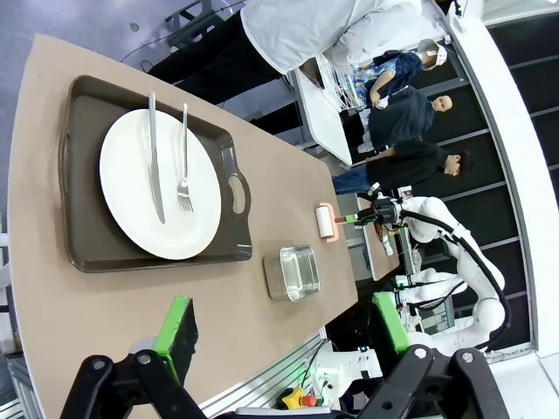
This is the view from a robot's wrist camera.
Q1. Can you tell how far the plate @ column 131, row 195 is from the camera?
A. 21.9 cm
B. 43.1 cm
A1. B

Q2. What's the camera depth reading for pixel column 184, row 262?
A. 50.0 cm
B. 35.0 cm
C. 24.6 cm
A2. A

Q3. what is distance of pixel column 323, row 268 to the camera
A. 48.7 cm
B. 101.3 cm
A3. B

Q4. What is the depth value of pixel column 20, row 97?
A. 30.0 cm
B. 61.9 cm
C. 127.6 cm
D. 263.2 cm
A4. A

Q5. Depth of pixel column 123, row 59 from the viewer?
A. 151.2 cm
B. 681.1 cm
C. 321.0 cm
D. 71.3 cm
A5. A

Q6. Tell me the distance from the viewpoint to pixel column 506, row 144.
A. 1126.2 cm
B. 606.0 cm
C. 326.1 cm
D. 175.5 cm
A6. C

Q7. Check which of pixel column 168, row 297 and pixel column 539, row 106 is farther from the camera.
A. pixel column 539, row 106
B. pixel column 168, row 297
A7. A

